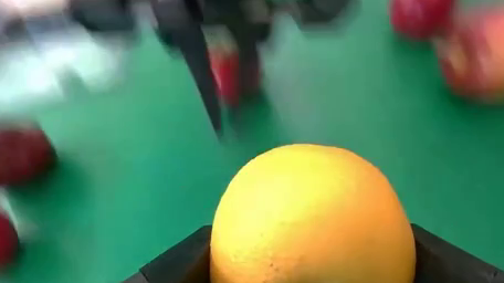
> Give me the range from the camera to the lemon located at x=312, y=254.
7.6 centimeters
